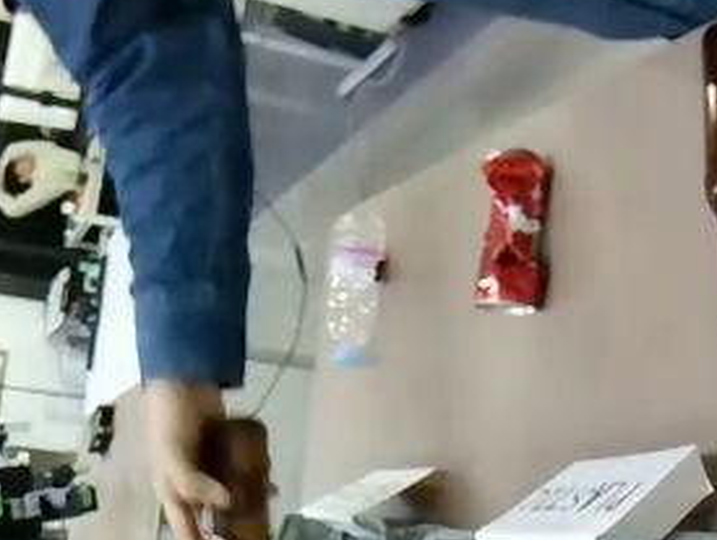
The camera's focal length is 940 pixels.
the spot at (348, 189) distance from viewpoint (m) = 3.47
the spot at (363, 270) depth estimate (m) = 1.04
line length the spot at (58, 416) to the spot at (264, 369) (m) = 2.84
